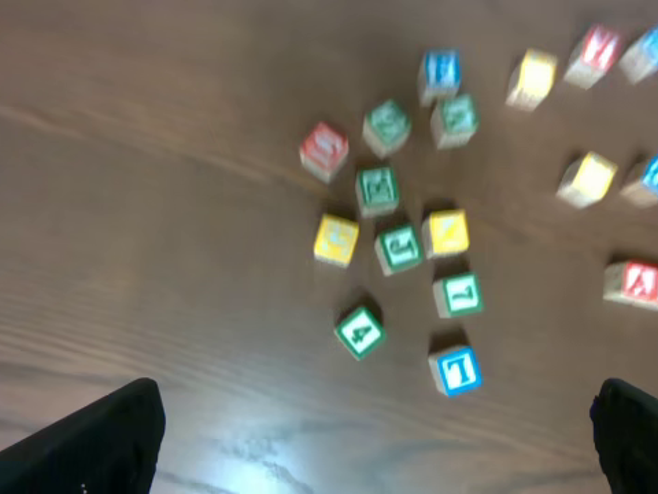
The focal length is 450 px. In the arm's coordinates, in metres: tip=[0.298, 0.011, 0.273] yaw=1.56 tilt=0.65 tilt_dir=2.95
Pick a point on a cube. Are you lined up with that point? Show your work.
Cube: at (361, 334)
Where the gripper would land if it went straight down: (327, 347)
Offset right in the picture ≈ 0.025 m
Offset up in the picture ≈ 0.011 m
Picture right, in the arm's axes = (cos(yaw), sin(yaw)) = (cos(1.56), sin(1.56)) = (0.011, 1.000)
Picture up, in the arm's axes = (-sin(yaw), cos(yaw)) = (-1.000, 0.011)
Move = offset right × picture right + offset up × picture up = 0.025 × (0.011, 1.000) + 0.011 × (-1.000, 0.011) = (-0.011, 0.025) m
New position = tip + move = (0.298, 0.011) + (-0.011, 0.025) = (0.287, 0.036) m
Length of the move = √((-0.011)² + 0.025²) = 0.027 m
Lined up (within 0.02 m)? 0.027 ≥ 0.02, so no
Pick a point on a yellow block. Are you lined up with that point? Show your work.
Yellow block: at (448, 232)
Where the gripper would land if it went straight down: (327, 347)
Offset right in the picture ≈ 0.097 m
Offset up in the picture ≈ 0.095 m
Picture right, in the arm's axes = (cos(yaw), sin(yaw)) = (cos(1.56), sin(1.56)) = (0.011, 1.000)
Picture up, in the arm's axes = (-sin(yaw), cos(yaw)) = (-1.000, 0.011)
Move = offset right × picture right + offset up × picture up = 0.097 × (0.011, 1.000) + 0.095 × (-1.000, 0.011) = (-0.094, 0.098) m
New position = tip + move = (0.298, 0.011) + (-0.094, 0.098) = (0.204, 0.109) m
Length of the move = √((-0.094)² + 0.098²) = 0.136 m
Lined up (within 0.02 m)? 0.136 ≥ 0.02, so no
